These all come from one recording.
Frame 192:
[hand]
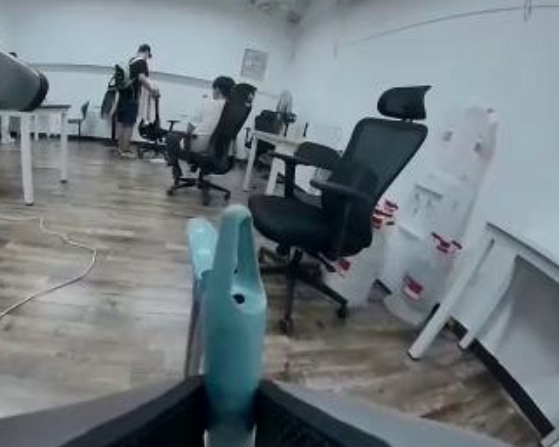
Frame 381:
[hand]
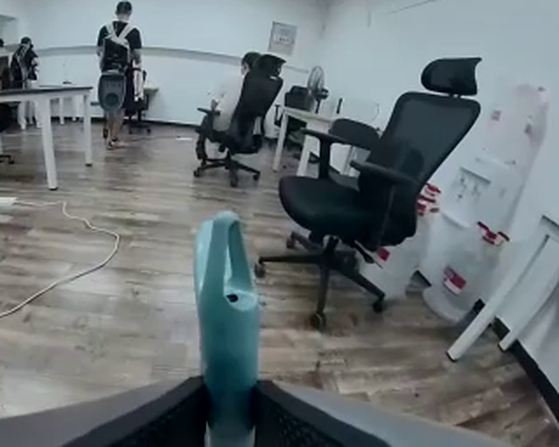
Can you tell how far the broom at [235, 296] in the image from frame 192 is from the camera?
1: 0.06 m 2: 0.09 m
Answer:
2: 0.09 m
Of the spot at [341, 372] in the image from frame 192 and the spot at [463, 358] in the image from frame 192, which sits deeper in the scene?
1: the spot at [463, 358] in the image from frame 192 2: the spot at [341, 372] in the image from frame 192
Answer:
1: the spot at [463, 358] in the image from frame 192
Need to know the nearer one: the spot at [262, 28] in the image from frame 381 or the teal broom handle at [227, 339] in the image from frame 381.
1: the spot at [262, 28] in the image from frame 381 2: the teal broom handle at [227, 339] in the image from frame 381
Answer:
2: the teal broom handle at [227, 339] in the image from frame 381
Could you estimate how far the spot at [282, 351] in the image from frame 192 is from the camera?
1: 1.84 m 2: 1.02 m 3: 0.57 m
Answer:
2: 1.02 m
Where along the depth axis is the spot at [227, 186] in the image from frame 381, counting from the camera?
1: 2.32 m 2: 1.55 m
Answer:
1: 2.32 m
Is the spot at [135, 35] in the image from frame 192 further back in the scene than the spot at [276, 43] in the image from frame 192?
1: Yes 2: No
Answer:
2: No
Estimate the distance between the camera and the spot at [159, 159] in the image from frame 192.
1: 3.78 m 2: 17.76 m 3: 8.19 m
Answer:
1: 3.78 m
